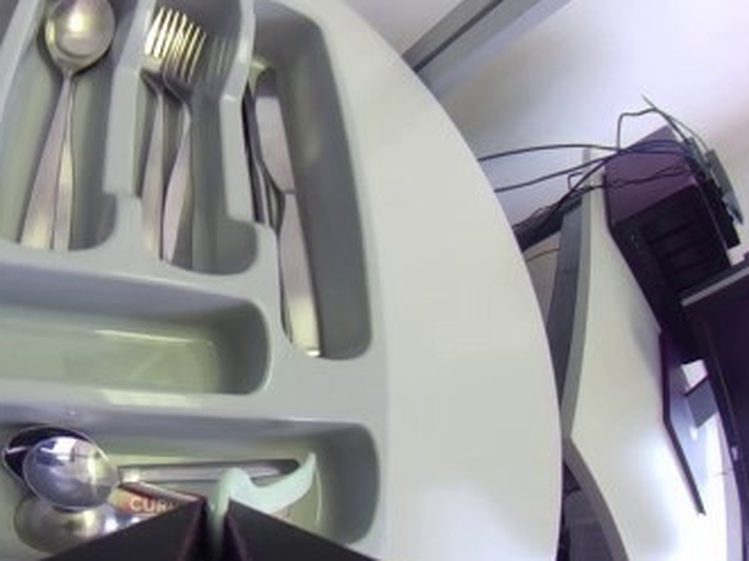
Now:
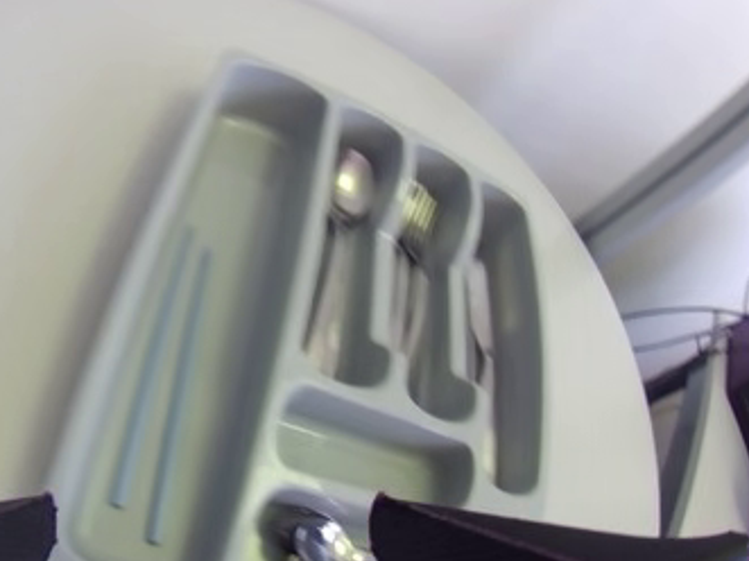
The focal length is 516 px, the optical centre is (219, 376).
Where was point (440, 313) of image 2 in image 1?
[211, 151]
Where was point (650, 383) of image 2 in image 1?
[520, 225]
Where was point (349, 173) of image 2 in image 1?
[80, 11]
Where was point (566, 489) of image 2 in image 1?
[417, 341]
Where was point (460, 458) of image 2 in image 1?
[246, 319]
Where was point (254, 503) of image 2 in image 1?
out of view
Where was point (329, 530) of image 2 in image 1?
[66, 448]
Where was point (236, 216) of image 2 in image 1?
out of view
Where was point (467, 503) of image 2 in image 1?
[263, 378]
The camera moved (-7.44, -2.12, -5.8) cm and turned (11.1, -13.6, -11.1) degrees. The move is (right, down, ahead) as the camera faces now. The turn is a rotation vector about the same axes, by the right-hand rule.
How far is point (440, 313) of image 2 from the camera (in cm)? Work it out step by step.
Same point in image 1: (211, 151)
Lens distortion: too large to triangulate
Depth ≈ 33.5 cm
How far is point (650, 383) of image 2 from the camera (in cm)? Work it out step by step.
Same point in image 1: (520, 225)
Lens distortion: too large to triangulate
Depth ≈ 85.8 cm
